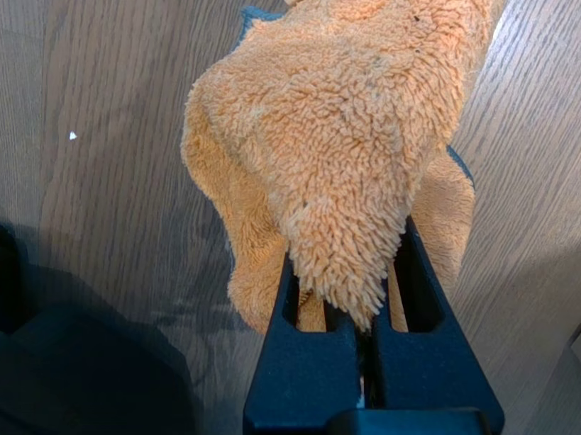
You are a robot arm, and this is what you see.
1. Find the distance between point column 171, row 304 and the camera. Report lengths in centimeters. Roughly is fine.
about 52 centimeters
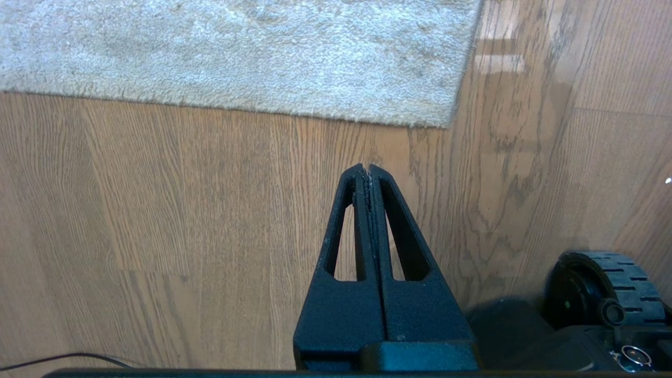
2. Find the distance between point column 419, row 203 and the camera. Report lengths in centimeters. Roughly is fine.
about 49 centimeters
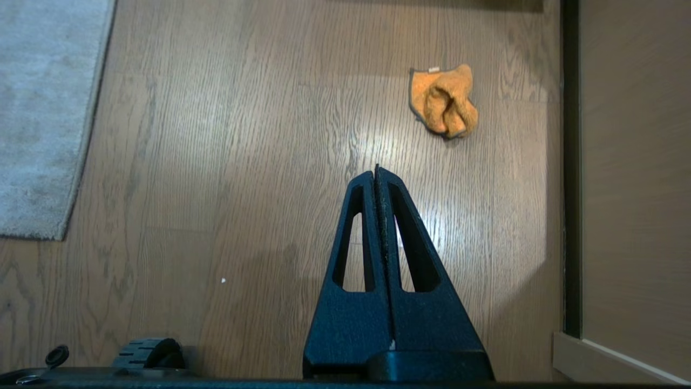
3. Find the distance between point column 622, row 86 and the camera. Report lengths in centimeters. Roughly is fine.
about 50 centimeters
